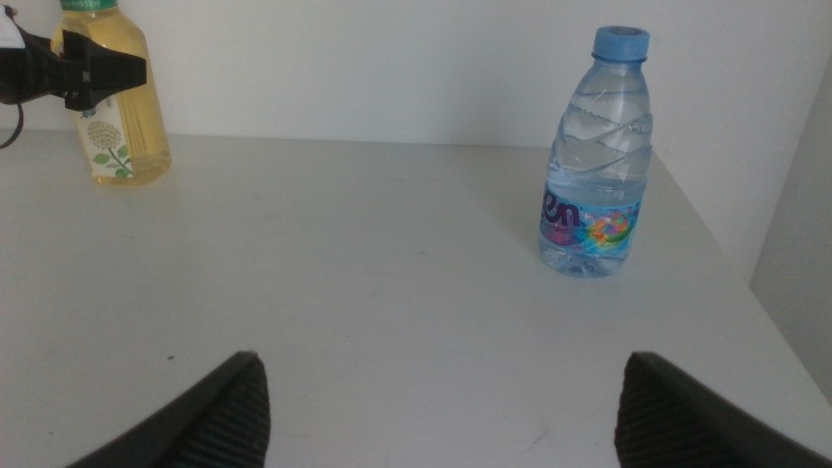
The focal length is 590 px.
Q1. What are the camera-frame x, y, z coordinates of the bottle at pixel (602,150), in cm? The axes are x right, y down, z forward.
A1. (11.9, -5.4, 37.8)

